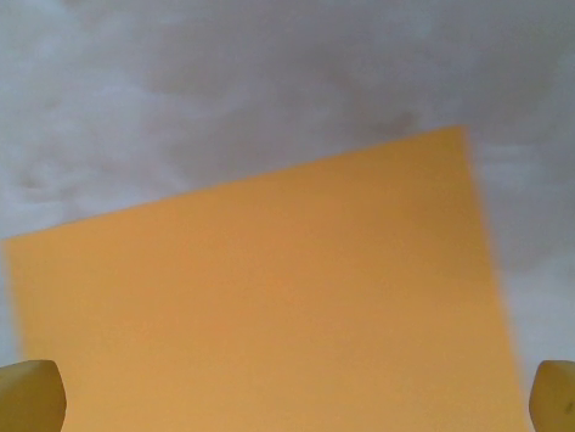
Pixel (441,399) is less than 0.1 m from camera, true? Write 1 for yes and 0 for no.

0

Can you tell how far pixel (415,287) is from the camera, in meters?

roughly 0.158 m

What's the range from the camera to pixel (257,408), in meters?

roughly 0.177 m

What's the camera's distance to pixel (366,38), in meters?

roughly 0.159 m

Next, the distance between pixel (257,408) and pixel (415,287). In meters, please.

roughly 0.073 m

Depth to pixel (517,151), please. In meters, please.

roughly 0.147 m

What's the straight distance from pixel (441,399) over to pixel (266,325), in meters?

roughly 0.064 m

